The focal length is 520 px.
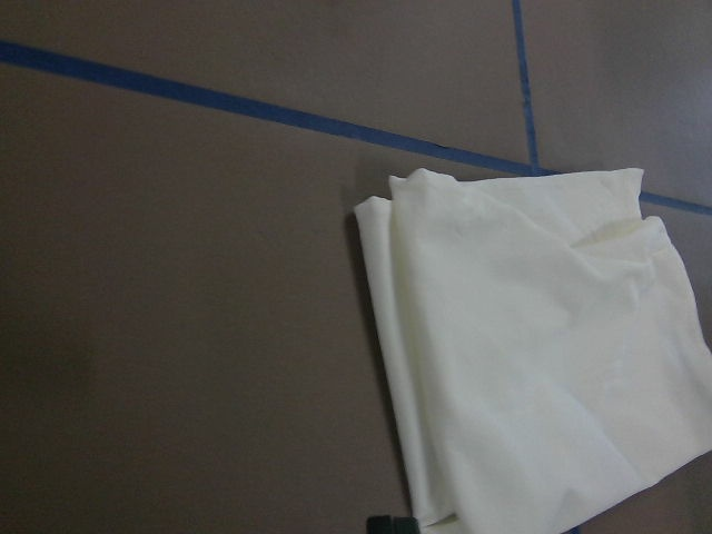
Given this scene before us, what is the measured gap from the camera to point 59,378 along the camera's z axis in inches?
8.51

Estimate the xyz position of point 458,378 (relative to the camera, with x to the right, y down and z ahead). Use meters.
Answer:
(0.063, 0.067, 0.319)

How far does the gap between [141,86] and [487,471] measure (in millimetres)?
290

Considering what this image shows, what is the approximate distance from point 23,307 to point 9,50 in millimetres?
110

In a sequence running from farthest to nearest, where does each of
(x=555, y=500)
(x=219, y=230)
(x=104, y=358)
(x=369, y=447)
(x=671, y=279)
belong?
1. (x=671, y=279)
2. (x=555, y=500)
3. (x=369, y=447)
4. (x=219, y=230)
5. (x=104, y=358)

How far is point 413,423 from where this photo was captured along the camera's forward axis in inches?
12.06

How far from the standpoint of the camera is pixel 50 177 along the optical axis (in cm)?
22.3

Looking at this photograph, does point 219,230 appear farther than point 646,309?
No

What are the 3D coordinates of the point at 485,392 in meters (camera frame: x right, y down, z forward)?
(0.082, 0.078, 0.329)

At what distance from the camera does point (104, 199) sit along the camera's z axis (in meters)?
0.234

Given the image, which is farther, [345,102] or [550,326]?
[550,326]

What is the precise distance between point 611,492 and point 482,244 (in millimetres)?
213

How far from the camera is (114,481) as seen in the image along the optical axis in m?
0.223

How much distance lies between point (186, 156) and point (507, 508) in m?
0.282

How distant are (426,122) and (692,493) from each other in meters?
0.425

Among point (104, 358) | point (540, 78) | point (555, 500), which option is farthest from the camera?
point (540, 78)

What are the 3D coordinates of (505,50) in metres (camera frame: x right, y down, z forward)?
(0.117, -0.172, 0.405)

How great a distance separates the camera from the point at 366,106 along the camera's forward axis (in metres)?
0.322

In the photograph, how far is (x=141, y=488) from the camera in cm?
22.9

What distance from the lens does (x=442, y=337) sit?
317mm

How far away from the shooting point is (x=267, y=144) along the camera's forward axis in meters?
0.281

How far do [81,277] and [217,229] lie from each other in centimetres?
6.5

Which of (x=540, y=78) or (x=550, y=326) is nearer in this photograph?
(x=550, y=326)
